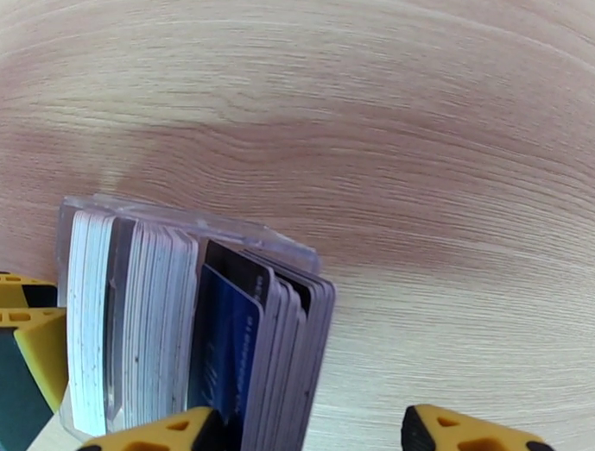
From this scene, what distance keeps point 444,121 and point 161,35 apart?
14.7 centimetres

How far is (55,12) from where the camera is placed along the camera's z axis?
0.165m

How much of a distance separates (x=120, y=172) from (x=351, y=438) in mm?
172

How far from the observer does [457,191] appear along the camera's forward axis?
0.151 m

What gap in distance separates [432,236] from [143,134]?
5.58 inches

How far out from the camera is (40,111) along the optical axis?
0.164 metres

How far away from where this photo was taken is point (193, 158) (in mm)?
158

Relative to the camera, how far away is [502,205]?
0.491 feet

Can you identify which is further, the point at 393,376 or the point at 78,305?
the point at 393,376

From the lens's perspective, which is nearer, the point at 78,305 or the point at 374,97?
the point at 78,305

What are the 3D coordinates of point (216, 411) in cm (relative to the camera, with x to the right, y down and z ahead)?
(-2.2, 4.8, 8.4)

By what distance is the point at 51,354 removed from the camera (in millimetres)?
101

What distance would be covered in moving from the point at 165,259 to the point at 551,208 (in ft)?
0.564

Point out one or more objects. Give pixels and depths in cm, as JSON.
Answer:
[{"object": "credit cards", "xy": [237, 346], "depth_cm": 8.4}]

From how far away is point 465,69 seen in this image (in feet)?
0.493

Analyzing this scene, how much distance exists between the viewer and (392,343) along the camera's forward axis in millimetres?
153

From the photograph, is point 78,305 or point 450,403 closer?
point 78,305

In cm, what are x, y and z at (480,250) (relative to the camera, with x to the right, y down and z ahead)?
(8.3, 1.1, 15.0)
